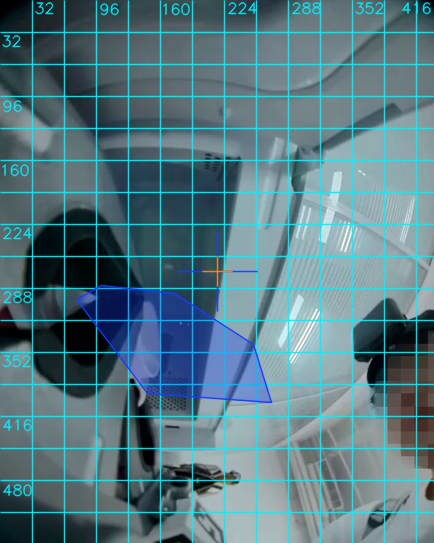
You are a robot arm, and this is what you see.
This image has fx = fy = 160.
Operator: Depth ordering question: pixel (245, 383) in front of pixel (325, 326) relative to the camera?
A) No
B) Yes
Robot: A
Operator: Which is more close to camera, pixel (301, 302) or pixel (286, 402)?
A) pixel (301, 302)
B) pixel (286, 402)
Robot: A
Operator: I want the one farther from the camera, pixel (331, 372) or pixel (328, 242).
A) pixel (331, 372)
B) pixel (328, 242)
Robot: A
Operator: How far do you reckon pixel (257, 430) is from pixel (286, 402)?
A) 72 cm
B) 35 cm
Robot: A
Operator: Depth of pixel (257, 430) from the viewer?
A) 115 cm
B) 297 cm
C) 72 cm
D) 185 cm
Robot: A
